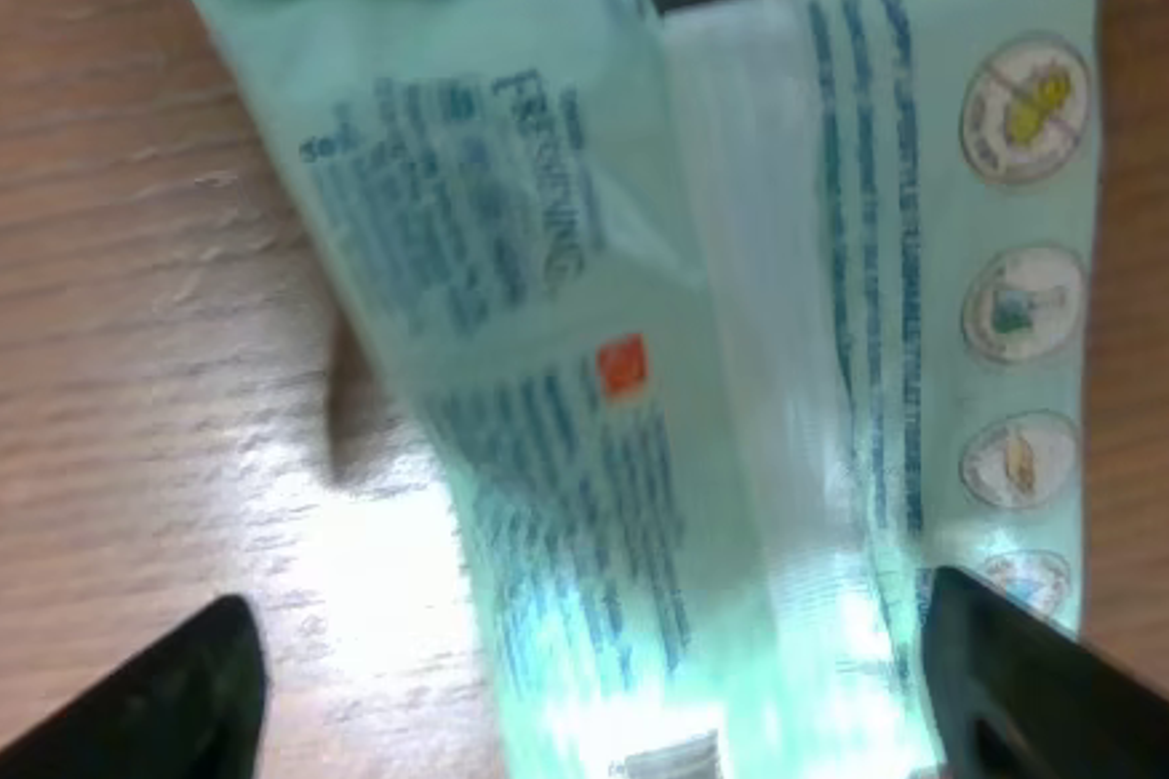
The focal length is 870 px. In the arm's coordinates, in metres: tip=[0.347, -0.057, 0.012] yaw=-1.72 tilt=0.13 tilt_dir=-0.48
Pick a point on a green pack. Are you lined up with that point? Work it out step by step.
Green pack: at (700, 225)
Where the gripper would land: (566, 606)
Offset right in the picture ≈ 0.014 m
Offset up in the picture ≈ 0.046 m
Picture right, in the arm's axes = (cos(yaw), sin(yaw)) = (cos(-1.72), sin(-1.72)) = (-0.149, -0.989)
Picture up, in the arm's axes = (-sin(yaw), cos(yaw)) = (0.989, -0.149)
Move = offset right * picture right + offset up * picture up = 0.014 * (-0.149, -0.989) + 0.046 * (0.989, -0.149) = (0.043, -0.021) m
New position = tip + move = (0.347, -0.057) + (0.043, -0.021) = (0.390, -0.078) m
Length of the move = sqrt(0.043^2 + (-0.021)^2) = 0.048 m
Lined up (within 0.02 m)? 0.048 >= 0.02, so no
